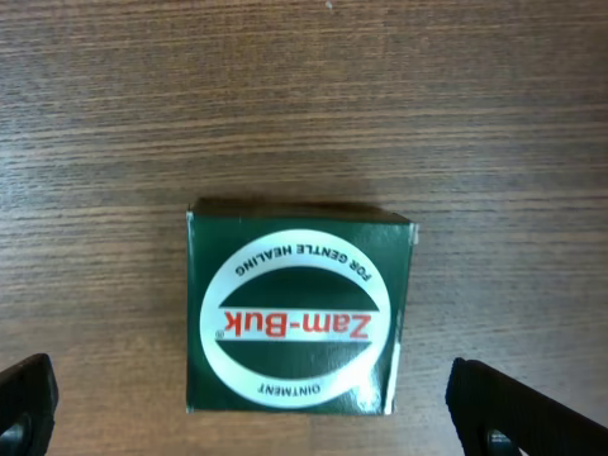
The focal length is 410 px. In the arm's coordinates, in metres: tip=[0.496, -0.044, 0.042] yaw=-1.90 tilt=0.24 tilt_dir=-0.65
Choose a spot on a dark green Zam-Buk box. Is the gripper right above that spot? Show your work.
Dark green Zam-Buk box: pixel (298, 274)
Spot straight below the gripper: (255, 327)
Offset right in the image ≈ 0.013 m
Offset up in the image ≈ 0.016 m
Image right, in the arm's axes = (cos(yaw), sin(yaw)) = (cos(-1.90), sin(-1.90)) = (-0.323, -0.946)
Image up, in the arm's axes = (-sin(yaw), cos(yaw)) = (0.946, -0.323)
Move = offset right × image right + offset up × image up = 0.013 × (-0.323, -0.946) + 0.016 × (0.946, -0.323) = (0.011, -0.017) m
New position = tip + move = (0.496, -0.044) + (0.011, -0.017) = (0.507, -0.061) m
Length of the move = √(0.011² + (-0.017)²) = 0.02025 m
Lined up (within 0.02 m)? 0.02025 ≥ 0.02, so no
